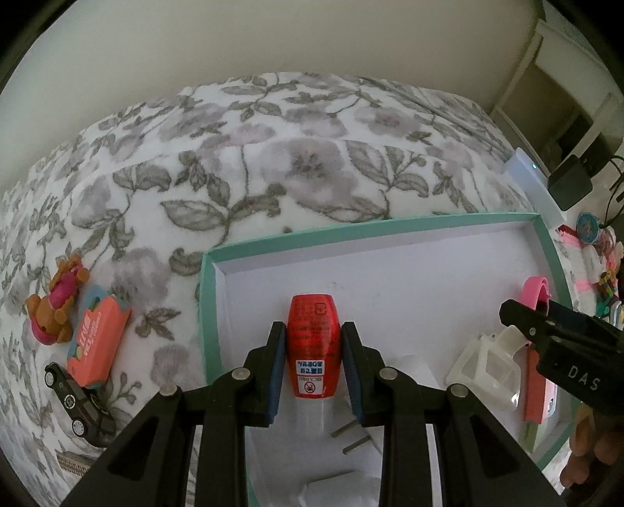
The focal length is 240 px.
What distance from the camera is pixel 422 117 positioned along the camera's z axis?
22.3 centimetres

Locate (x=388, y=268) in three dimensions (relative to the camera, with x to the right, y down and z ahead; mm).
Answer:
(49, 1, 146)

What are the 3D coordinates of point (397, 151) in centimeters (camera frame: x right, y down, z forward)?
(7.3, -9.9, 17.7)

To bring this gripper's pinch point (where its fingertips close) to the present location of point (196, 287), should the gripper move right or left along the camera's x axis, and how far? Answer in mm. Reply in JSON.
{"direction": "left", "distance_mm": 71}

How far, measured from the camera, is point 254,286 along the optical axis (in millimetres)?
136

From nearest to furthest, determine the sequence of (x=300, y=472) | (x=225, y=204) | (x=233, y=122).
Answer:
1. (x=300, y=472)
2. (x=225, y=204)
3. (x=233, y=122)

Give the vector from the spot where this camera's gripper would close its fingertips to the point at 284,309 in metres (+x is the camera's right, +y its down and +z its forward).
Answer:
(-0.015, -0.012, 0.002)

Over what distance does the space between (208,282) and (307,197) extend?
9.2 cm

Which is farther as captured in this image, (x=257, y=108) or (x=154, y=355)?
(x=257, y=108)

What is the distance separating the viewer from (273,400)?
0.243 feet

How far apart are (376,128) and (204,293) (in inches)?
8.35

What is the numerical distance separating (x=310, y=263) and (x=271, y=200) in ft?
0.184

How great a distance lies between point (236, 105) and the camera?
8.07 inches

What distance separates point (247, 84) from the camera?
0.224 metres

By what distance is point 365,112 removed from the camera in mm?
212

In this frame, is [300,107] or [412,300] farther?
[300,107]

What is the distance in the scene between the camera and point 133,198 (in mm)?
156

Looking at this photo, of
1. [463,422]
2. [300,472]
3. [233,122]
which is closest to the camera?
[463,422]

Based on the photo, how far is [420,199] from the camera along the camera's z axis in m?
0.175

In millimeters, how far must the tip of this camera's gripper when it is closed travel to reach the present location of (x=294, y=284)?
28

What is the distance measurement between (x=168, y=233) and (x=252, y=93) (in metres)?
0.193

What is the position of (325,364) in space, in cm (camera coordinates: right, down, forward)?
(0.7, 4.5, 10.5)

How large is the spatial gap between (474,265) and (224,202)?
0.193m

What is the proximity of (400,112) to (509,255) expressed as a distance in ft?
0.636

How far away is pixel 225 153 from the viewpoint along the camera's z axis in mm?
161

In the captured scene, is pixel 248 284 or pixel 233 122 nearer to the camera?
pixel 248 284

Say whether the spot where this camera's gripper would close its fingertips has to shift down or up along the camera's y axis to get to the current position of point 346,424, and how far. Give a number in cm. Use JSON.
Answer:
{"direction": "down", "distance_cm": 5.2}
